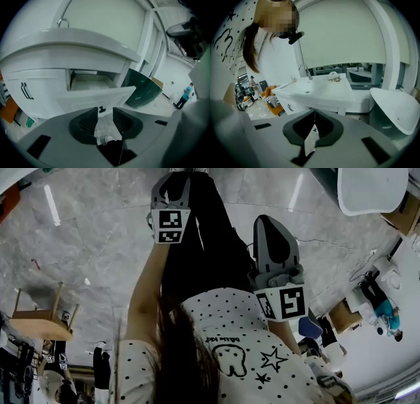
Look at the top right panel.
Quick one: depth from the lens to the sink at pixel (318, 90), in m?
Around 0.408 metres.
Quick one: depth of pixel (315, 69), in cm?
Around 148.0 centimetres.
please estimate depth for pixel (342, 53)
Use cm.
Around 64.8 centimetres.
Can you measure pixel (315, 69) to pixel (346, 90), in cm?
Around 128.0 centimetres.
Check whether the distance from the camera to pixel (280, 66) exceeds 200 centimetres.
Nope.
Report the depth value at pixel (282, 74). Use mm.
Around 1147 millimetres.
